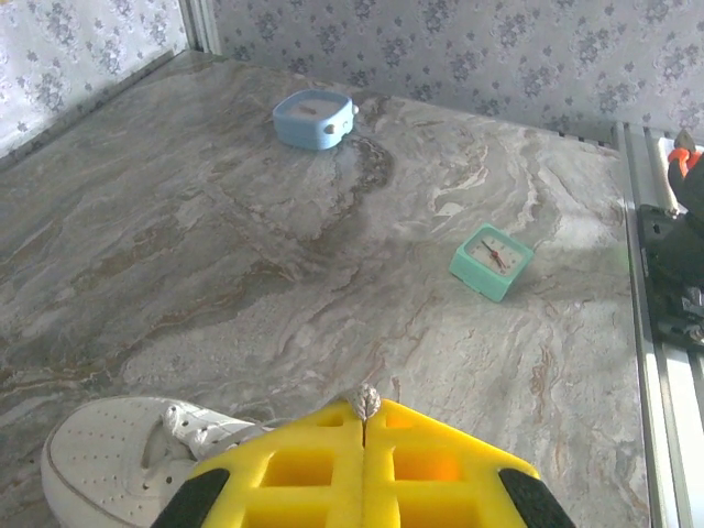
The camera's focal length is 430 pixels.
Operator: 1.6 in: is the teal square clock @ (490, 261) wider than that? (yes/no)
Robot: Yes.
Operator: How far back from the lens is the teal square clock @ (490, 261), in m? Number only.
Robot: 0.421
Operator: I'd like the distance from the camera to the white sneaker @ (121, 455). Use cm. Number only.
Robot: 25.0
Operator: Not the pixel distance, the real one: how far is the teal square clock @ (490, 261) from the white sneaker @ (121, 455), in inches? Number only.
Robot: 13.3
